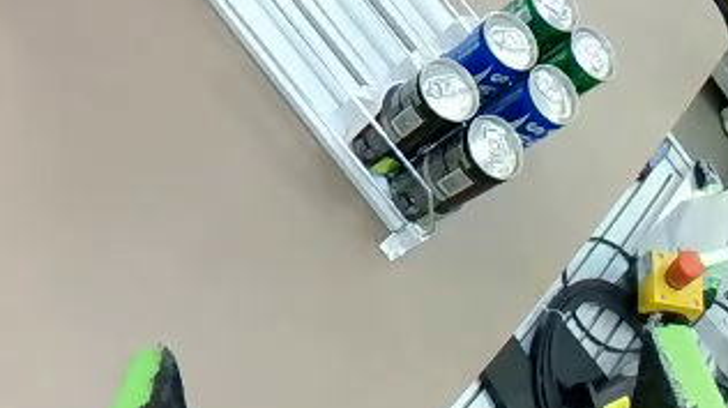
Would you mind estimating how wide the blue can @ 542,104 is? Report lengths in inches.
2.3 in

From where this photo was taken, how far away is the blue can @ 542,104? Report lengths in inches.
24.9 in

Teleop here, how wide is the black can @ 480,157 so I can set the jaws? Report lengths in inches.
1.9 in

